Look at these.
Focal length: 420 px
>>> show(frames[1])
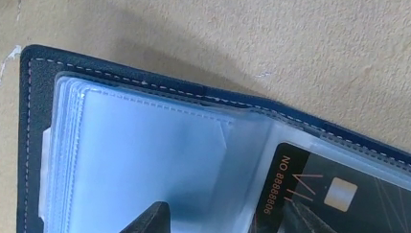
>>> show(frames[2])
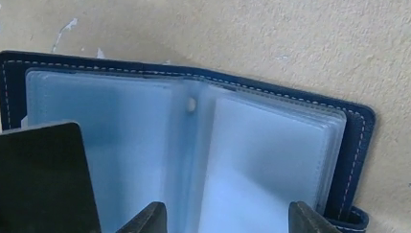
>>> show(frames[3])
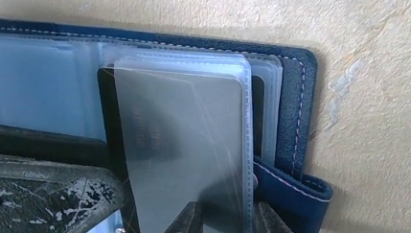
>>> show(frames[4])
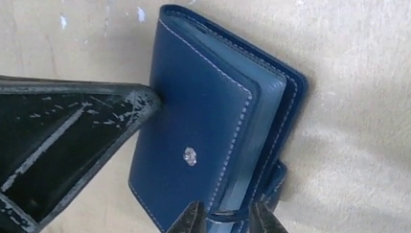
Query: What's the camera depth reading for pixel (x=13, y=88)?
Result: It's roughly 17.1cm from the lens.
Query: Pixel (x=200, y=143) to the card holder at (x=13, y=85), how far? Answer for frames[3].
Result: That's roughly 8.9cm.
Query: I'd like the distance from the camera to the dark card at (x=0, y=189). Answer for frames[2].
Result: Depth: 13.6cm.
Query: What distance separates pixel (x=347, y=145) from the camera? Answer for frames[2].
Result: 15.8cm or so.
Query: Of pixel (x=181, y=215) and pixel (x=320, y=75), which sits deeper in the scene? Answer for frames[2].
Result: That's pixel (x=181, y=215).
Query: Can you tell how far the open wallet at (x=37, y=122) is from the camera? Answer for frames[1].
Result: Around 14.5cm.
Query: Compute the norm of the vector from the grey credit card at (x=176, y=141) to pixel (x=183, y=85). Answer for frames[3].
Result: Approximately 2.0cm.
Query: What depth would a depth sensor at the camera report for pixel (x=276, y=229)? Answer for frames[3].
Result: Close to 10.9cm.
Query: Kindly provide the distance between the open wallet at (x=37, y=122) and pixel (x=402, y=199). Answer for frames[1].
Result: Looks like 12.4cm.
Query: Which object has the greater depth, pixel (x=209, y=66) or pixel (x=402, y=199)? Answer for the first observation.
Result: I'd go with pixel (x=209, y=66).
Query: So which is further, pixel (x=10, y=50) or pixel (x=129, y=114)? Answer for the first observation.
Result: Pixel (x=10, y=50) sits farther back.
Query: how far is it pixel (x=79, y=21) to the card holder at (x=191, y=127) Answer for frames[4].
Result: That's roughly 11.4cm.
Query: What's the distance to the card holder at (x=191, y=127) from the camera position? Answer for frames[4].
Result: Roughly 19.0cm from the viewpoint.
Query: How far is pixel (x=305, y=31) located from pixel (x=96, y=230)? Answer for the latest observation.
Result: Close to 23.6cm.
